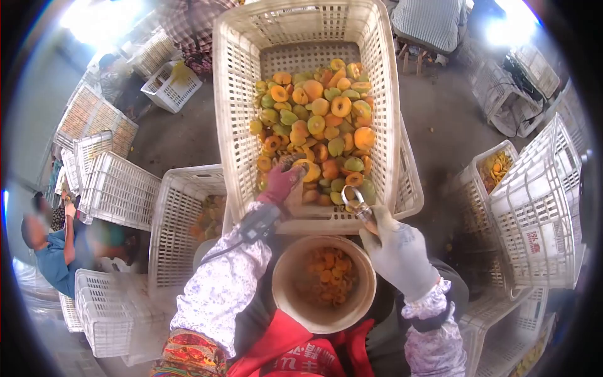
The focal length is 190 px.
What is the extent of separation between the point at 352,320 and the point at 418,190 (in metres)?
0.376

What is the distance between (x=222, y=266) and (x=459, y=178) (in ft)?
2.402

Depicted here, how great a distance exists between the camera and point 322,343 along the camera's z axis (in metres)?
0.322

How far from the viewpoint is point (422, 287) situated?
18.0 cm

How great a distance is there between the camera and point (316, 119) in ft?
1.448

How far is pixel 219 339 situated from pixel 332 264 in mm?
476

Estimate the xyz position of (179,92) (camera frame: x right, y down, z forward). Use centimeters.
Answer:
(-87.7, -76.8, 104.3)

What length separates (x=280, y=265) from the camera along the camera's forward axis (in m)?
0.493

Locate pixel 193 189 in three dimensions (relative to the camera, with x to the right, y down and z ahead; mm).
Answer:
(-465, -39, 755)

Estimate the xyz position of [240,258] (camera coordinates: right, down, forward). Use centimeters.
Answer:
(-9.8, 9.7, 29.6)

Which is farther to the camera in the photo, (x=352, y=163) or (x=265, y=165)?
(x=265, y=165)

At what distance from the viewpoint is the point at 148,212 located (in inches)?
29.61

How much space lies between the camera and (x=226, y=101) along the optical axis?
1.130 feet

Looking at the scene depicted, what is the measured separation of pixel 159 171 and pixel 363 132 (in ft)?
4.037

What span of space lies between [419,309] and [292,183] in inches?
11.72

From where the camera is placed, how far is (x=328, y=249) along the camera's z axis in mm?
619

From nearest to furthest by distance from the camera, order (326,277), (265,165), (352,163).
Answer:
(352,163) → (265,165) → (326,277)

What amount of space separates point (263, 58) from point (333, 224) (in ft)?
1.918

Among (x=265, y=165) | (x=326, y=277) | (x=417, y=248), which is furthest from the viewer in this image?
(x=326, y=277)

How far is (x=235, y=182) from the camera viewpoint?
0.414m

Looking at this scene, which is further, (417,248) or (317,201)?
(317,201)

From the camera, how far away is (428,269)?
0.630 ft
